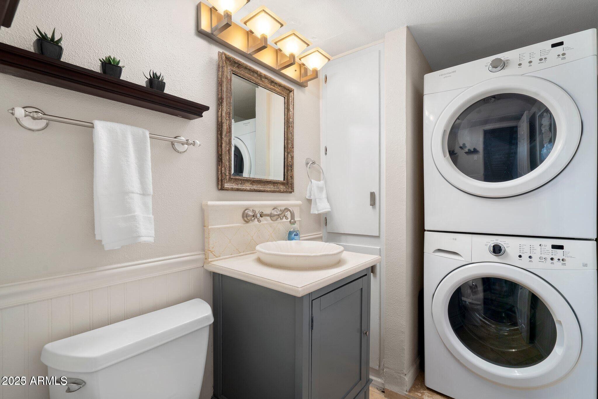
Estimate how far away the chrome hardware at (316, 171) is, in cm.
182.7
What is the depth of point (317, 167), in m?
1.794
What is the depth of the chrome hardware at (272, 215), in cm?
137.5
